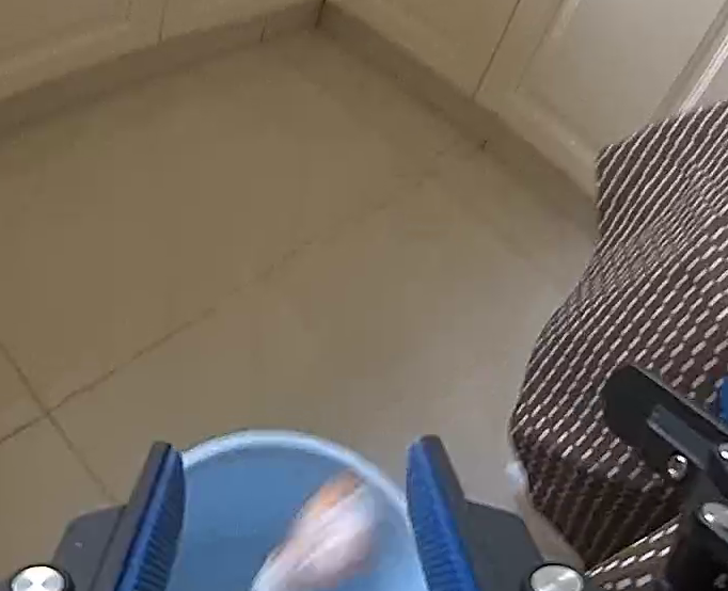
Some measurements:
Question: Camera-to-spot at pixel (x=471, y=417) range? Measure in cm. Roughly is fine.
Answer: roughly 89 cm

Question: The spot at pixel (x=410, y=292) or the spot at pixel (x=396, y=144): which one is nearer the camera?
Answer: the spot at pixel (x=410, y=292)

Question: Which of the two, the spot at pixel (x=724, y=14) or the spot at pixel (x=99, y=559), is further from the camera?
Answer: the spot at pixel (x=724, y=14)

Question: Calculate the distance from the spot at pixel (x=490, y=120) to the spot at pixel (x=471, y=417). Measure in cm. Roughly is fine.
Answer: roughly 62 cm

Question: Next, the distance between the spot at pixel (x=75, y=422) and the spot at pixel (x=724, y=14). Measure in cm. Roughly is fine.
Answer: roughly 107 cm

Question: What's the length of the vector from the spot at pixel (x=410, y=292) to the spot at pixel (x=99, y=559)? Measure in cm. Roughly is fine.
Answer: roughly 92 cm

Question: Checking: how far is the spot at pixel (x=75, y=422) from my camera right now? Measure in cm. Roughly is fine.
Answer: roughly 71 cm

